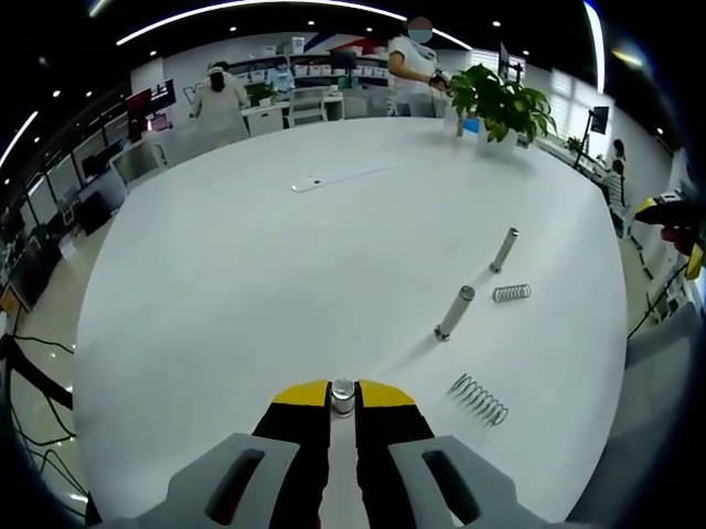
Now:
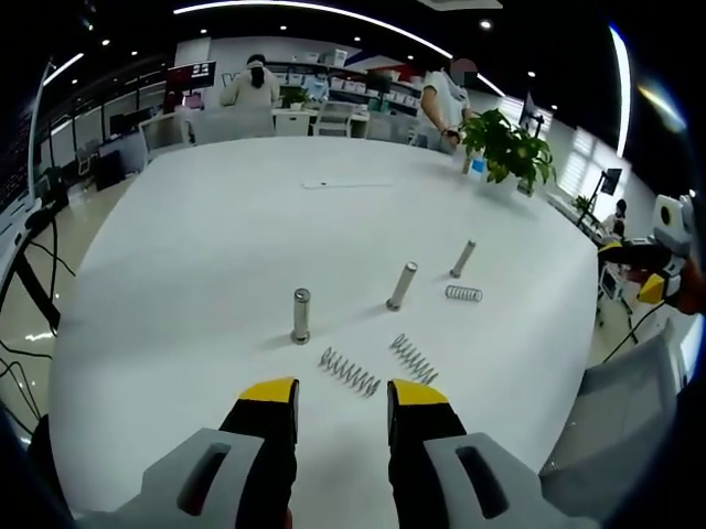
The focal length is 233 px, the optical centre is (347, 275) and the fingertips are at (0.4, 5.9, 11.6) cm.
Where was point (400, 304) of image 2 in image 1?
[451, 331]
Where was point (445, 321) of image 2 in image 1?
[501, 336]
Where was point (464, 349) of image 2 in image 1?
[527, 366]
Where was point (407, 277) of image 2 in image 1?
[461, 305]
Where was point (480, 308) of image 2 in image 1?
[530, 306]
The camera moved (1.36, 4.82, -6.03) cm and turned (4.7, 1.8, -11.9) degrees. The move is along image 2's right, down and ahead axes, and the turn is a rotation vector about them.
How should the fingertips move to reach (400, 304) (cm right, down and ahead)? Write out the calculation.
Match in image 1: (451, 331)
Lens distortion: small
Without the rotation = (451, 331) rotated by (-4.7, -1.8, 11.9) degrees = (429, 371)
Parallax in y = 371 - 304 = 67 px
Pixels from centre = 371 - 275 = 96 px
Depth = (focal length * move down - pixels from centre * move ahead) / parallax = (233 * 4.82 - 96 * (-6.03)) / 67 = (1123.06 - (-578.88)) / 67 = 1701.94 / 67 = 25.4 cm
Right of the camera: about 6.0 cm
Down from the camera: about 3.3 cm
Offset = (right, down, depth) - fingertips = (6.0, 3.3, 25.4) - (0.4, 5.9, 11.6) = (5.6, -2.6, 13.8) cm
If I closed now, would that point be between the fingertips? no
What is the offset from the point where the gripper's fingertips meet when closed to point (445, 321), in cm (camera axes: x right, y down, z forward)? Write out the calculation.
Match in image 1: (501, 336)
Lens distortion: too large to triangulate
Depth: about 24.0 cm
Right of the camera: about 10.9 cm
Down from the camera: about 5.1 cm
Offset = (right, down, depth) - fingertips = (10.9, 5.1, 24.0) - (0.4, 5.9, 11.6) = (10.5, -0.8, 12.4) cm
If I closed now, would that point be between the fingertips? no
